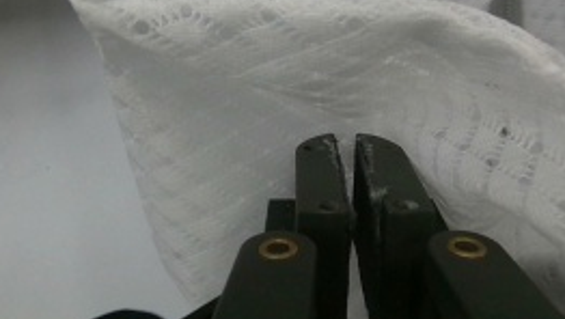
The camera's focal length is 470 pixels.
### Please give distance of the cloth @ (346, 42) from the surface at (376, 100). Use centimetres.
1.8 centimetres

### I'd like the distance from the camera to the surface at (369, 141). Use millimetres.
108 millimetres

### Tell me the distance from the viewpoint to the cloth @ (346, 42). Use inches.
4.0 inches

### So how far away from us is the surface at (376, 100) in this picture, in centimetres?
11.3 centimetres

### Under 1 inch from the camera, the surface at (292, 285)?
No

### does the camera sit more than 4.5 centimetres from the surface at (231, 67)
Yes

